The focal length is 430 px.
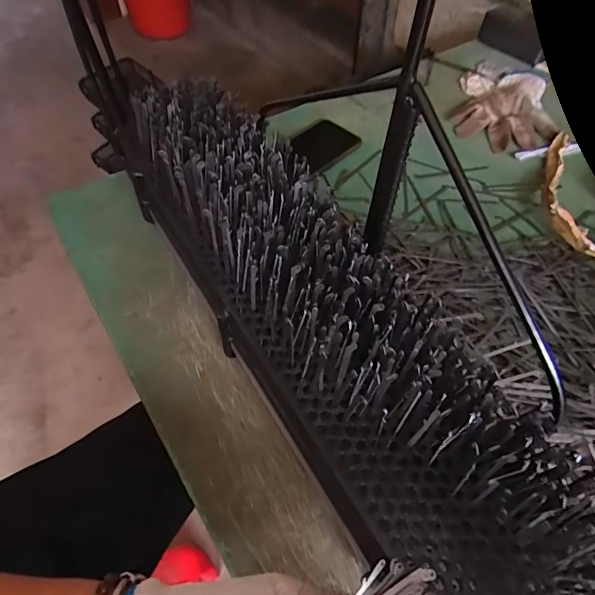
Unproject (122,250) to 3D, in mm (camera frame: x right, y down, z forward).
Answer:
(-202, -54, 499)

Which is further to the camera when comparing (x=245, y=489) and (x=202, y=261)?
(x=202, y=261)

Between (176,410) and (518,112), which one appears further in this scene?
(518,112)

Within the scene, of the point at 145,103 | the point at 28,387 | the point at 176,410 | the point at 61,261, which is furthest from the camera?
the point at 61,261

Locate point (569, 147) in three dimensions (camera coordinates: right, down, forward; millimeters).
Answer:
(397, -219, 632)

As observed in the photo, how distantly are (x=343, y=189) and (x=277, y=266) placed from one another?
0.922ft

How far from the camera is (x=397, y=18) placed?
1363 millimetres

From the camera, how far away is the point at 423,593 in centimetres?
24.6

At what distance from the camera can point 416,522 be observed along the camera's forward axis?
0.889 feet

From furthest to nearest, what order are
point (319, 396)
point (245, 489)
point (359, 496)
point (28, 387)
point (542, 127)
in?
point (28, 387)
point (542, 127)
point (245, 489)
point (319, 396)
point (359, 496)

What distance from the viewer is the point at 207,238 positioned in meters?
0.405

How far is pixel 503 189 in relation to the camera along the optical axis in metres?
0.594

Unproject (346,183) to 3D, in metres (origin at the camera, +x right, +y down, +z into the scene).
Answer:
(0.067, -0.155, 0.585)

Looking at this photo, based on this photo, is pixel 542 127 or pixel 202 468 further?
pixel 542 127

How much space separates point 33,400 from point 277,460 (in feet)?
2.966

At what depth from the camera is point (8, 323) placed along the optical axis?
1167mm

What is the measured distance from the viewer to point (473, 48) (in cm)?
83.0

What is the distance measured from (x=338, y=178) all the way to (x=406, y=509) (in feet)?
1.437

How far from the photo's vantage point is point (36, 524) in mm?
400

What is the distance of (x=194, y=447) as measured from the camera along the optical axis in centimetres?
37.4

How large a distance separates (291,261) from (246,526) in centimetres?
21.3

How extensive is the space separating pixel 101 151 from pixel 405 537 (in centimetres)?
120.9

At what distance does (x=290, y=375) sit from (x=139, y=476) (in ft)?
0.769
